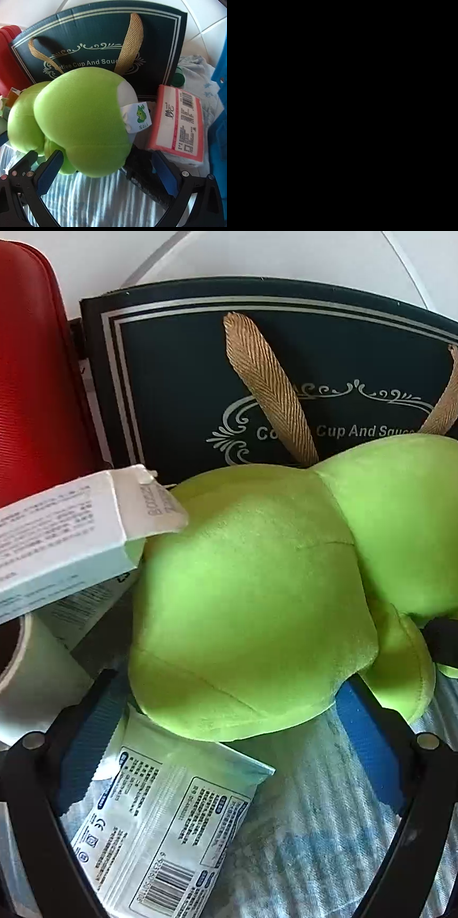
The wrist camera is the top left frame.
Find the real distance, not the image one, between pixel (118, 98) and the white label at (137, 117).
Answer: 22 millimetres
Would you say the white label at (137, 117) sits under 190 millimetres away from the camera?
A: No
B: Yes
Answer: B: Yes
How far is the toy at (82, 122) to pixel (35, 106)?
A: 16 millimetres
B: 66 millimetres
C: 134 millimetres
D: 33 millimetres
Answer: B: 66 millimetres
Taking depth into account, what's the distance between pixel (128, 127) and pixel (147, 99)?
A: 236 millimetres
B: 134 millimetres
Answer: B: 134 millimetres
Compared with pixel (147, 99), is the toy at (82, 122) closer to the camera?
A: No
B: Yes
Answer: B: Yes
What's the range from the camera to pixel (49, 174)?
A: 70 millimetres
B: 113 millimetres
C: 43 millimetres
Answer: A: 70 millimetres
Say which is nearer to the lens: pixel (34, 159) or pixel (128, 127).
A: pixel (34, 159)
B: pixel (128, 127)
Answer: B: pixel (128, 127)
